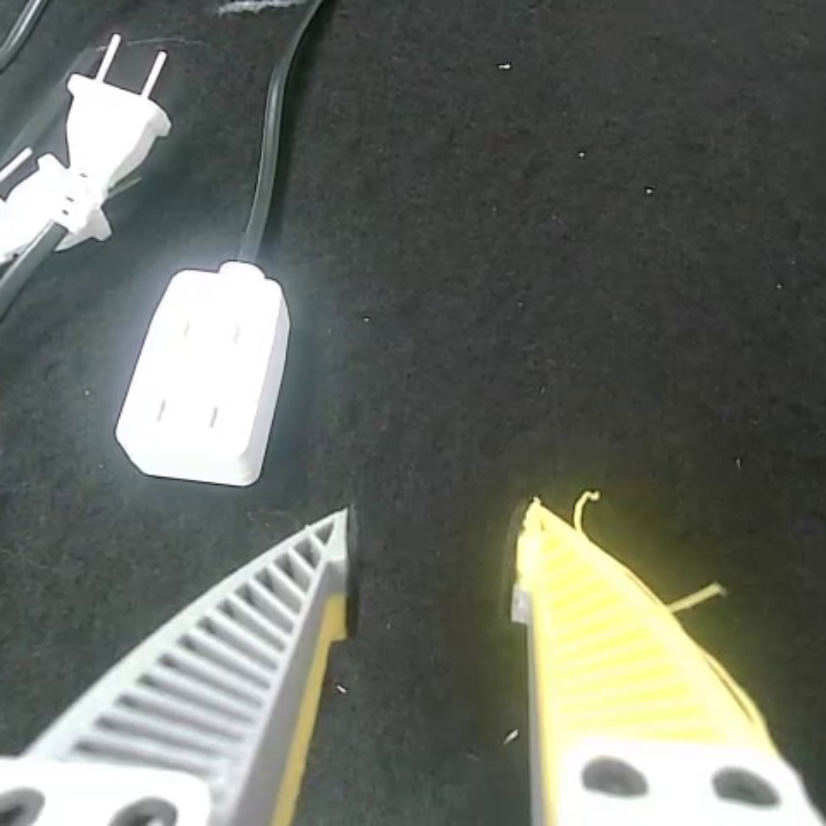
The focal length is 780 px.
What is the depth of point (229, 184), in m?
0.223
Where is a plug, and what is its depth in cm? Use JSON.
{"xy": [197, 417], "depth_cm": 17.3}
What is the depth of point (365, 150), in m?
0.231
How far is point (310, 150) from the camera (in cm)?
23.0
